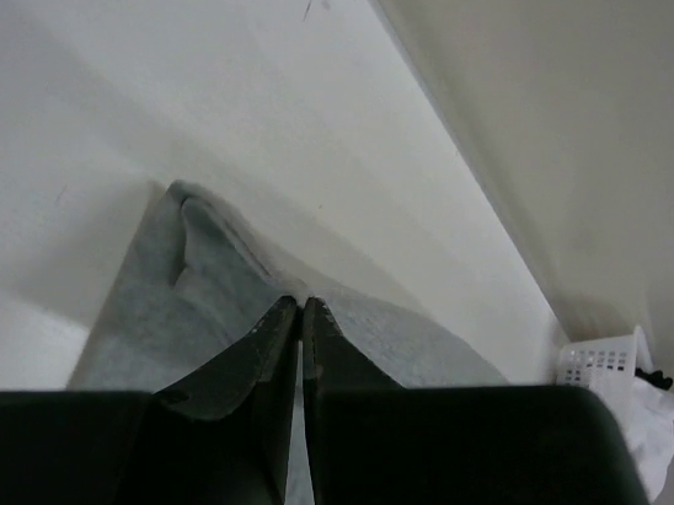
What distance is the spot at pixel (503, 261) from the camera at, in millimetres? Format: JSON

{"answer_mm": 582}

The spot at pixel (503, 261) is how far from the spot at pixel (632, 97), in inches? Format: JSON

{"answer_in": 8.8}

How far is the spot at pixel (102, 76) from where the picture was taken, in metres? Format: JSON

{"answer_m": 0.219}

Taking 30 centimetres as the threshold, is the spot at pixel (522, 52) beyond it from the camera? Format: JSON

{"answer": true}

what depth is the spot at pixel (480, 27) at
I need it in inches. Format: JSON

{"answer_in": 16.2}

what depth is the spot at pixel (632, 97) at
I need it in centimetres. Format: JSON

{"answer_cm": 41.9}

